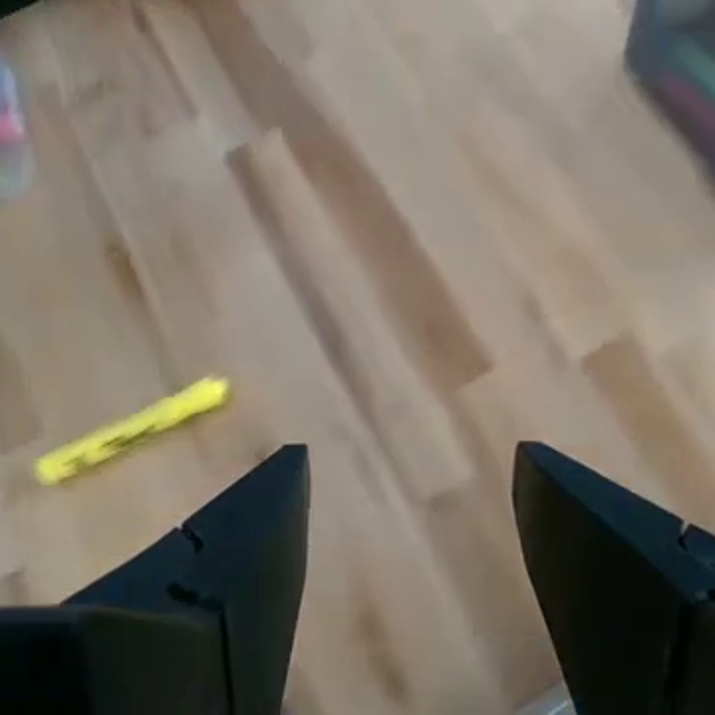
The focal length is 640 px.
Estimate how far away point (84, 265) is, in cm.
44.2
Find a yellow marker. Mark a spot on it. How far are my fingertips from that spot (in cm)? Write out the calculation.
Where the fingertips would meet: at (420, 469), depth ~ 10.9 cm
Yellow marker: at (130, 431), depth ~ 38.5 cm
Forward = object depth - fingertip depth = 38.5 - 10.9 = 27.6 cm
Right of the fingertips ~ -14.7 cm
Down from the fingertips ~ 2.5 cm
Distance = sqrt(forward**2 + right**2 + down**2) = sqrt(27.6**2 + (-14.7)**2 + 2.5**2) = 31.4 cm
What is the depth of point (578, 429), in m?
0.38
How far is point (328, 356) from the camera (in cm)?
40.4
